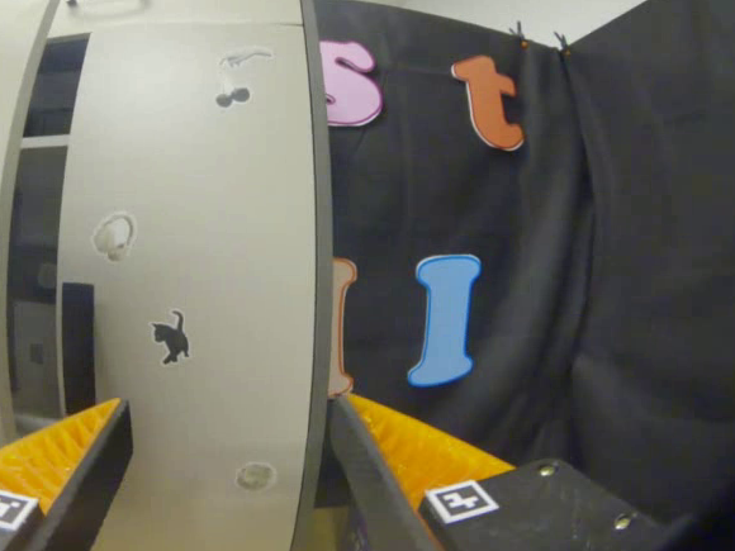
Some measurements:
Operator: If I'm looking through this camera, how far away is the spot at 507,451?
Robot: 98 centimeters
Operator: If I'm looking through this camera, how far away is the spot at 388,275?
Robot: 83 centimeters
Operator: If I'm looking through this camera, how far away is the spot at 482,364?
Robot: 91 centimeters
